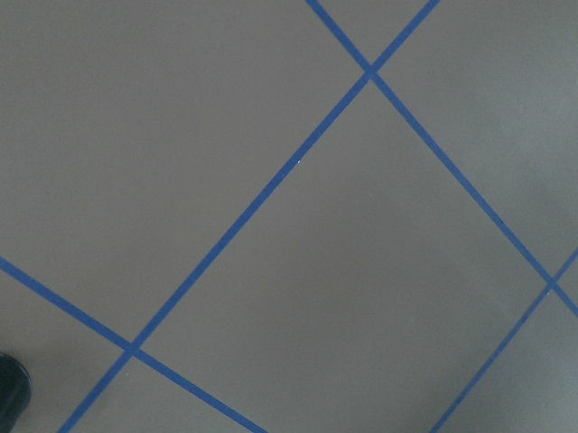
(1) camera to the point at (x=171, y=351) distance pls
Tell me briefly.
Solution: Looks like 46.5 cm.
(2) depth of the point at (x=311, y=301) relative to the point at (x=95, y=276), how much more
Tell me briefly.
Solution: 6.5 cm more distance.
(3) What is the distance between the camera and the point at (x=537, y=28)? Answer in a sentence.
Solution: It's about 51.3 cm away.
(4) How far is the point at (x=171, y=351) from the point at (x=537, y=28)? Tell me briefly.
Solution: approx 58.2 cm
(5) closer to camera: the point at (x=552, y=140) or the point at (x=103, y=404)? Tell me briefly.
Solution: Should be the point at (x=103, y=404).
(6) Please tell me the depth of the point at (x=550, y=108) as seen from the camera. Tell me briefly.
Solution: Estimated at 53.6 cm.
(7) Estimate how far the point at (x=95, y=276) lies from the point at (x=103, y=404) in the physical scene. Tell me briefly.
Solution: Close to 14.5 cm.
